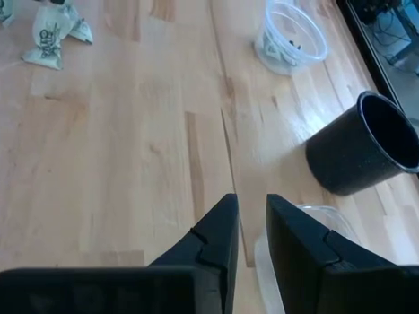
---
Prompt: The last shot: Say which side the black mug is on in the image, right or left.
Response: Right.

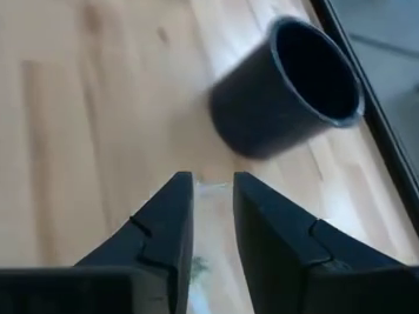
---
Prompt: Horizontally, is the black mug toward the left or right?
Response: Right.

